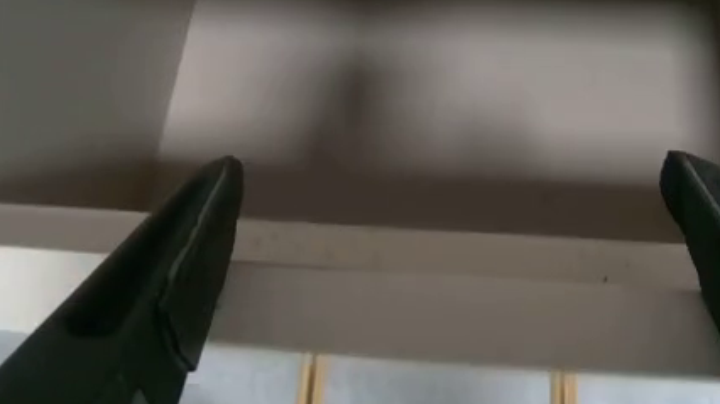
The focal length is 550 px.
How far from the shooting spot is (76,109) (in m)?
0.269

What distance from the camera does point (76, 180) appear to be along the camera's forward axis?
0.272 metres

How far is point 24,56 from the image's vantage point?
0.235 meters

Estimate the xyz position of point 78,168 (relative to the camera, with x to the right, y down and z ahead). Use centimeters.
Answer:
(-13.1, -1.6, 27.3)

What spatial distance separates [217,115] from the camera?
1.137 ft

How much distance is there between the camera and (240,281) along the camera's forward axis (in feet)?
0.483

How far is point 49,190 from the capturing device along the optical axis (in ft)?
0.838

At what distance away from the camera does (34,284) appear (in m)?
0.154

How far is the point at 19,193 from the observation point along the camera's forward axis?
9.41 inches

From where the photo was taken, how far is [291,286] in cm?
14.6
